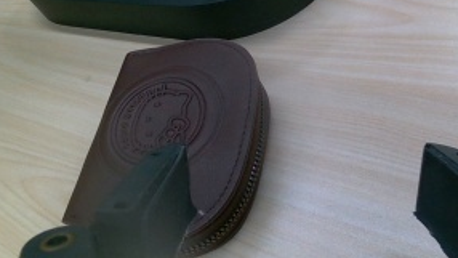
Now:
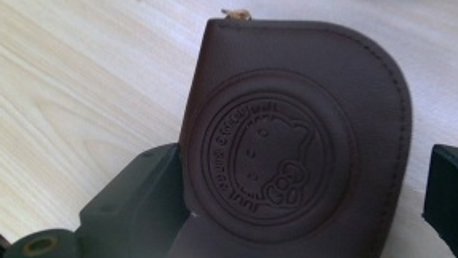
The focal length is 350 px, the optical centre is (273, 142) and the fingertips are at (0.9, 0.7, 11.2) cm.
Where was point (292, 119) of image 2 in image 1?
[178, 91]
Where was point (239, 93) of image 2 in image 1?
[141, 86]
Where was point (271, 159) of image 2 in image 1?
[162, 119]
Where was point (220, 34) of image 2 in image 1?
[132, 59]
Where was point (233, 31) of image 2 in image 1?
[141, 55]
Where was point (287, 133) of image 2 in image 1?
[174, 100]
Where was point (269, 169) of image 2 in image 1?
[161, 125]
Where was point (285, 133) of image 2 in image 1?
[173, 101]
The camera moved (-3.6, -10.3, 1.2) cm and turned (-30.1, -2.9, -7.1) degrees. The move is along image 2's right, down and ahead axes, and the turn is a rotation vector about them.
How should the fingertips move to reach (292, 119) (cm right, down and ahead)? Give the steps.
Match in image 1: (178, 91)
Lens distortion: small
Without the rotation = (178, 91) rotated by (30.1, 2.9, 7.1) degrees = (196, -147)
Shift in y = -147 - 119 = -266 px
Pixels from centre = -147 - 142 = -289 px
Depth = (focal length * move down - pixels from centre * move ahead) / shift = (350 * (-10.3) - (-289) * 1.2) / (-266) = (-3605 - (-346.8)) / (-266) = -3258.2 / (-266) = 12.2 cm
Right of the camera = (x - centre x) * depth / focal length = (292 - 273) * 12.2 / 350 = 0.7 cm
Down from the camera = (y - centre y) * depth / focal length = (119 - 142) * 12.2 / 350 = -0.8 cm
Offset = (right, down, depth) - fingertips = (0.7, -0.8, 12.2) - (0.9, 0.7, 11.2) = (-0.2, -1.5, 1.0) cm
Between the fingers? maybe
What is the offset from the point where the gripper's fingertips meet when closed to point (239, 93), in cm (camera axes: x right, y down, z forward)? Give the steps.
Match in image 1: (141, 86)
Lens distortion: small
Without the rotation = (141, 86) rotated by (30.1, 2.9, 7.1) degrees = (150, -161)
Shift in y = -161 - 93 = -254 px
Pixels from centre = -161 - 142 = -303 px
Depth = (focal length * move down - pixels from centre * move ahead) / shift = (350 * (-10.3) - (-303) * 1.2) / (-254) = (-3605 - (-363.6)) / (-254) = -3241.4 / (-254) = 12.8 cm
Right of the camera = (x - centre x) * depth / focal length = (239 - 273) * 12.8 / 350 = -1.2 cm
Down from the camera = (y - centre y) * depth / focal length = (93 - 142) * 12.8 / 350 = -1.8 cm
Offset = (right, down, depth) - fingertips = (-1.2, -1.8, 12.8) - (0.9, 0.7, 11.2) = (-2.1, -2.5, 1.6) cm
Between the fingers? no
